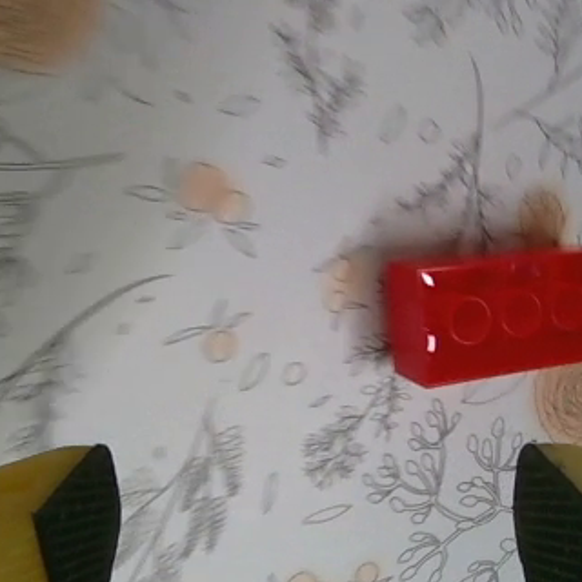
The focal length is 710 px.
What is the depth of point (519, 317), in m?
0.19
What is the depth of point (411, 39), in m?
0.20
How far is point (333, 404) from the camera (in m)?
0.20
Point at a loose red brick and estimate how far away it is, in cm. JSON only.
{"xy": [501, 313], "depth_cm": 19.0}
